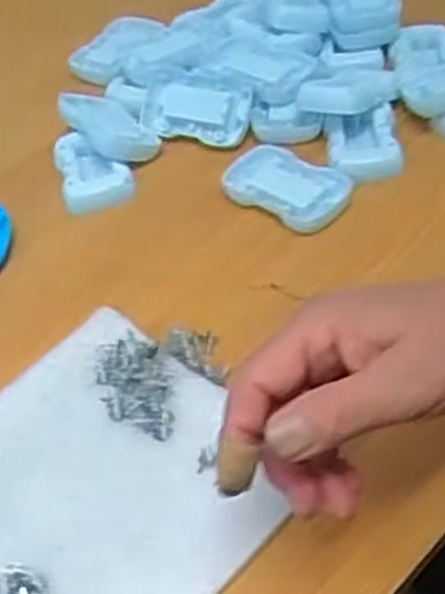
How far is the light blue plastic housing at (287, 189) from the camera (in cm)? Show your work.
Endpoints: (231, 164), (342, 212)
True size ~ 8.6 cm
Size in pixels = sqrt((342 - 231)**2 + (212 - 164)**2) = 121 px
Focal length ~ 870 px
Depth = focal length * true size / size in pixels = 870 * 8.6 / 121 = 61.8 cm
